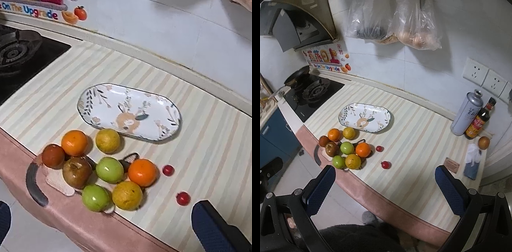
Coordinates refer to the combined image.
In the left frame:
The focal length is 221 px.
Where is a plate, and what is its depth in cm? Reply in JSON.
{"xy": [130, 113], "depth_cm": 59.9}
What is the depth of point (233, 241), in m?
0.07
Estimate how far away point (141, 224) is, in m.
0.45
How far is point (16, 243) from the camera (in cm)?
112.1
